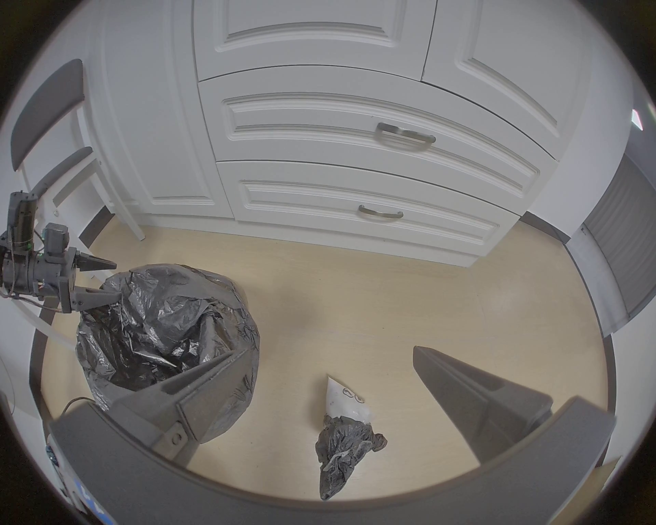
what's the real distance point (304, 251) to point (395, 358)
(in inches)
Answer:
~15.0 in
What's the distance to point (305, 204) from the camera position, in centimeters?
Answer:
~41.6 cm
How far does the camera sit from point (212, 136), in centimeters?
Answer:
~28.5 cm
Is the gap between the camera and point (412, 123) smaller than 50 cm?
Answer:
yes
